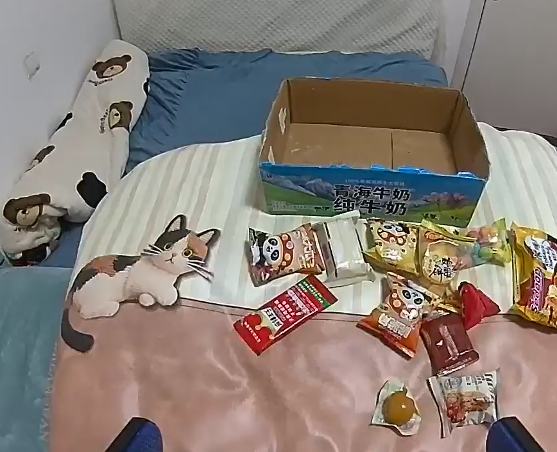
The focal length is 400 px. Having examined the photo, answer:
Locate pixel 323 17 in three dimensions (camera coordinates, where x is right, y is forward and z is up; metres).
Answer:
(0.177, 1.627, 0.973)

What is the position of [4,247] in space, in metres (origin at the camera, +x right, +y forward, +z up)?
(-0.773, 0.914, -0.018)

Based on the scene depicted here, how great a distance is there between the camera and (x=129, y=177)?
2.224 ft

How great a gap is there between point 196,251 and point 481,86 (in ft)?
6.617

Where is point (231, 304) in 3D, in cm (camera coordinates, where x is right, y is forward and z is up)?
(-6.3, 50.8, -10.1)

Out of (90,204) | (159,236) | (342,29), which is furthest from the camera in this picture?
(342,29)

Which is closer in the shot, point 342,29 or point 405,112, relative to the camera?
point 405,112

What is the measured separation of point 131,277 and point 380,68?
1.429 metres

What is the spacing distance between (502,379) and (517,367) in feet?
0.093

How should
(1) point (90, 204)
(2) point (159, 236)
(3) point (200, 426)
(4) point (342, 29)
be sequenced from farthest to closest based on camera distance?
(4) point (342, 29) > (1) point (90, 204) > (2) point (159, 236) > (3) point (200, 426)

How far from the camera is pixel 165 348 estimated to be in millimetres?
485

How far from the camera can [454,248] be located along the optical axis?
52.1cm

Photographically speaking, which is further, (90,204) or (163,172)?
(90,204)

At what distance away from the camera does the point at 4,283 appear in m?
0.875

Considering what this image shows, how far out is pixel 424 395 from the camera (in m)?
0.418

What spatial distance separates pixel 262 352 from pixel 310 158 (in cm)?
34.5

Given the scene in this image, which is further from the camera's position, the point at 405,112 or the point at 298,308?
the point at 405,112

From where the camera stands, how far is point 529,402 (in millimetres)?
378

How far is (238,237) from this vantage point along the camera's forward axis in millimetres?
559

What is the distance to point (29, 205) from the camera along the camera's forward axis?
892mm

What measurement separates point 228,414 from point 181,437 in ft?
0.218

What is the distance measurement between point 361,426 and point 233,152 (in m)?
0.480

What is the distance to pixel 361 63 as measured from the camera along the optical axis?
5.285 feet
